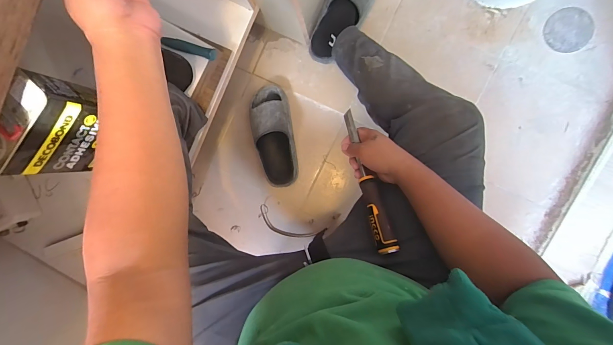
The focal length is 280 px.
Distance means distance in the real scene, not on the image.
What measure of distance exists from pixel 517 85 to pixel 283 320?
805 mm

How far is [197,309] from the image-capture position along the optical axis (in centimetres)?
46.7

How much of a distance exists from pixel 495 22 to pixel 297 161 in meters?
0.642

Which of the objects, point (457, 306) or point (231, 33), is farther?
point (231, 33)

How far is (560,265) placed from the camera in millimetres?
705

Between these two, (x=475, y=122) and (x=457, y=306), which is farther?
(x=475, y=122)

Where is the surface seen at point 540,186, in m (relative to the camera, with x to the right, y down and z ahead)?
(0.599, 0.035, 0.723)

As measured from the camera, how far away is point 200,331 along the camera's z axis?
0.462 metres

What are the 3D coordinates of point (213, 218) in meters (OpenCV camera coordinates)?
(-0.285, 0.140, 0.864)

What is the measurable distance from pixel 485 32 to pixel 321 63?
0.437 metres

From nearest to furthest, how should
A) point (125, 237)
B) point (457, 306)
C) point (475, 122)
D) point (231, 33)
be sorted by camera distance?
point (457, 306) < point (125, 237) < point (475, 122) < point (231, 33)

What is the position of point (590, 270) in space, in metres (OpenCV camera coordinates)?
(0.688, 0.237, 0.685)

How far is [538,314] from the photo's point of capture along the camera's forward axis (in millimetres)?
285

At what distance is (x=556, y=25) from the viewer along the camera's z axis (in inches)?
28.26

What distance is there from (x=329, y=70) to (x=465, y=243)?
0.576m

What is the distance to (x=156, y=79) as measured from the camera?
306mm

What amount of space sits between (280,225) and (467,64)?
2.251 feet

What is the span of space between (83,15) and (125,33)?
0.040 m

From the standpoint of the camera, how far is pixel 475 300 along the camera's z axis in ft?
0.789

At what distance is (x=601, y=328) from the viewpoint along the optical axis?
0.240m

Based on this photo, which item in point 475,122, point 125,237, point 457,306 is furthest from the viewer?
point 475,122

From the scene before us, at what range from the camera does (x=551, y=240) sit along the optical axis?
711mm

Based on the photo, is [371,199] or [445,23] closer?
[371,199]
